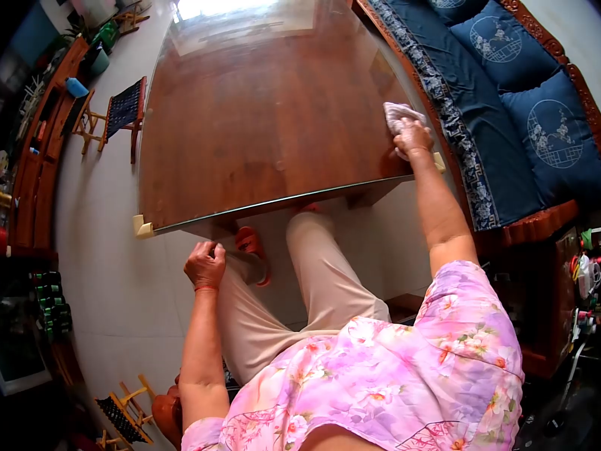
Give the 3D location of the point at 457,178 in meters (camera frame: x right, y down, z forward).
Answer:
(0.675, -0.202, 0.815)

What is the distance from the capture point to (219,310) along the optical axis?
0.46m

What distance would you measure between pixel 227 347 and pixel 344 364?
0.960 feet

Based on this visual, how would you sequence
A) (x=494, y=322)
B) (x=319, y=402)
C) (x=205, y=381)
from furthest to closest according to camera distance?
1. (x=205, y=381)
2. (x=319, y=402)
3. (x=494, y=322)

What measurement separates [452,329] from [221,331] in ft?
1.45

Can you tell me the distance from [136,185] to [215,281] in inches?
13.10

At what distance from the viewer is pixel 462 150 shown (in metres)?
0.68

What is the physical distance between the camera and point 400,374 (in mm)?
206

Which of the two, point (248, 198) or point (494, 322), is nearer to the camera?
point (494, 322)

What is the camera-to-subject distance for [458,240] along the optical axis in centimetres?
29.5

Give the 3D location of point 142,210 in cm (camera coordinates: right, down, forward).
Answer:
(-39.6, -3.7, 47.8)

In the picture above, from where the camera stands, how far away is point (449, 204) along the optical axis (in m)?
0.33

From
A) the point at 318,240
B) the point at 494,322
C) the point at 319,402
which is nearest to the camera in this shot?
the point at 494,322

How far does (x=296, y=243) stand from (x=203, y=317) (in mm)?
252

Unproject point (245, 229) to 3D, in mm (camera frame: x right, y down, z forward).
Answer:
(-234, 15, 962)

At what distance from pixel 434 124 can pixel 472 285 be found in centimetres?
98.3

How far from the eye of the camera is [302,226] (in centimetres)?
50.0

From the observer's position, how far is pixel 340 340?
33.6 centimetres

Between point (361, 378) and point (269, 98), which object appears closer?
point (361, 378)

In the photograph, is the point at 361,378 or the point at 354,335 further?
the point at 354,335

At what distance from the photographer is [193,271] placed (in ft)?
1.43

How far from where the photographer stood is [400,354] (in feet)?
0.78

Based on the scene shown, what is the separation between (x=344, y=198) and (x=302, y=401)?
89.9 centimetres
